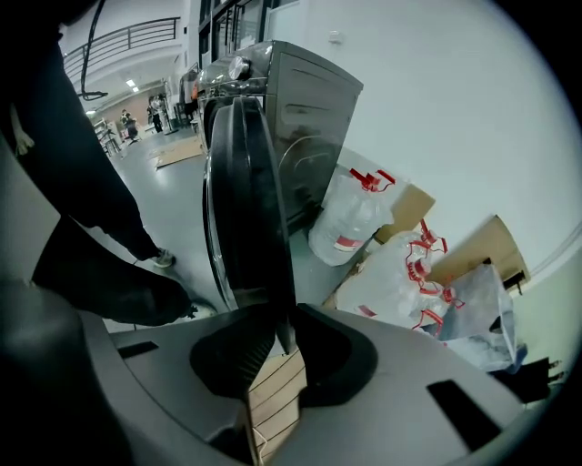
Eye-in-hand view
Query: Please report the distance between the lens and point (x=336, y=132). Measure in centimeters. Roughly is fine.
Result: The distance from the camera to point (x=336, y=132) is 48 centimetres.
Query: Which sits in front relative to the camera, point (x=348, y=298) or point (x=303, y=241)?
Result: From the camera's viewpoint, the closer of point (x=348, y=298) and point (x=303, y=241) is point (x=348, y=298).
Query: What distance is point (x=386, y=156) from the camera at, in centimeters? Roughly is fine.
Result: The estimated depth of point (x=386, y=156) from the camera is 68 centimetres.
